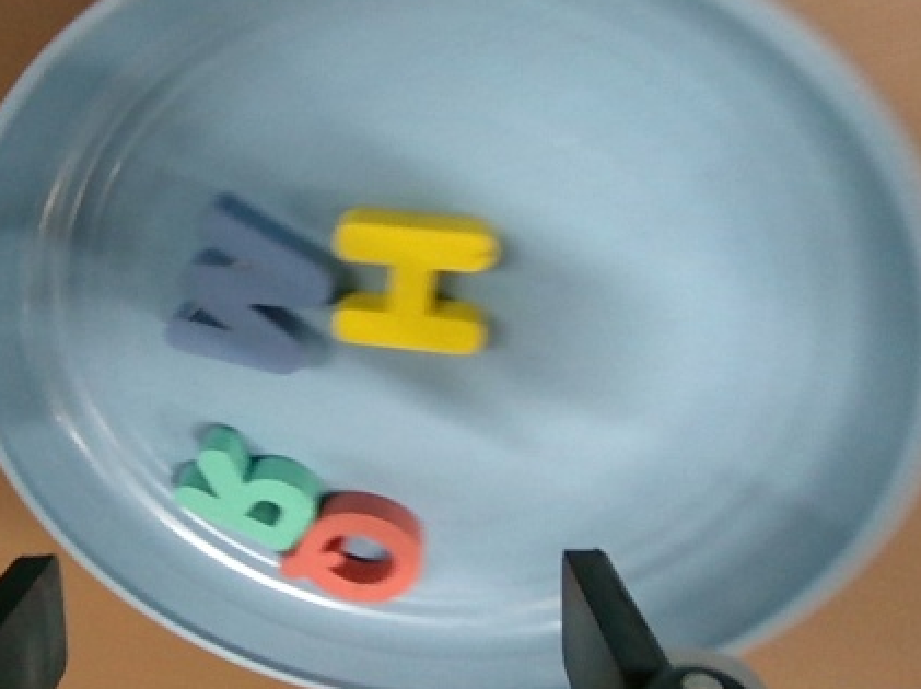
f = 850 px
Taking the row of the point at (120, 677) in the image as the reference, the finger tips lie above it.
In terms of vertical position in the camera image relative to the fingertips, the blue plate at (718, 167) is further up.
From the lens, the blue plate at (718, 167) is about 15.7 centimetres away.
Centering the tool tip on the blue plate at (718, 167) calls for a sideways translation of 7.6 centimetres right.
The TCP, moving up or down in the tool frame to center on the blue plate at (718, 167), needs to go 7.6 centimetres up.
